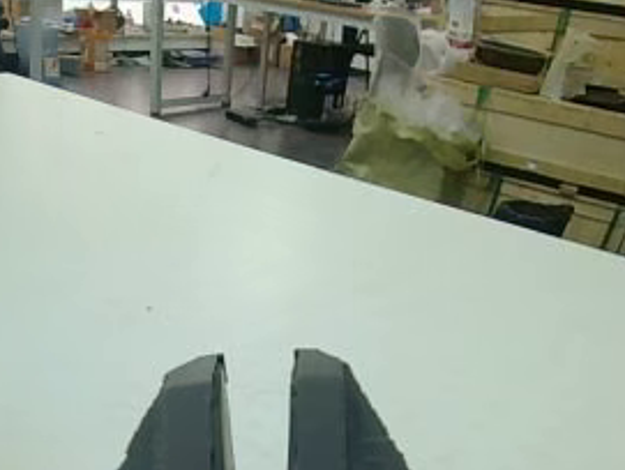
<question>Please report the distance between the lens and the surface at (28, 378). No need to be exact.</question>
<answer>303 millimetres.</answer>
<question>The surface at (517, 268) vs the surface at (104, 256): is the first one farther from the camera? (yes/no)</question>
<answer>Yes.</answer>
<question>Report the depth value at the surface at (86, 215). No need to be exact.</question>
<answer>530 millimetres.</answer>
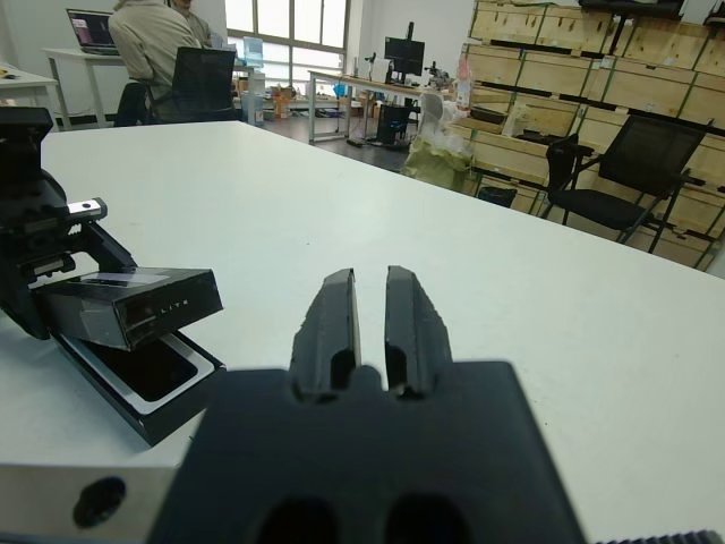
<question>Please report the distance between the lens and the surface at (611, 399). No need to be exact.</question>
<answer>248 millimetres.</answer>
<question>The surface at (264, 346) vs the shallow white-lined box located at (142, 380): is the first one farther from the camera? (yes/no)</question>
<answer>Yes.</answer>
<question>Report the depth value at the surface at (417, 249). No need to be exact.</question>
<answer>418 millimetres.</answer>
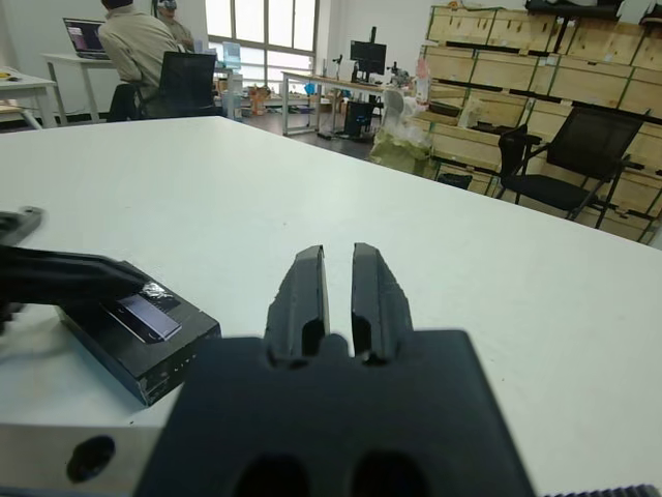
<question>Please report the distance between the lens and the person located at (134, 46). No need to be exact.</question>
<answer>1988 millimetres.</answer>
<question>The lid located at (146, 316) vs the surface at (580, 90): is the first one farther from the camera? (yes/no)</question>
<answer>No.</answer>
<question>Report the depth value at the surface at (83, 117). No need to be exact.</question>
<answer>3190 millimetres.</answer>
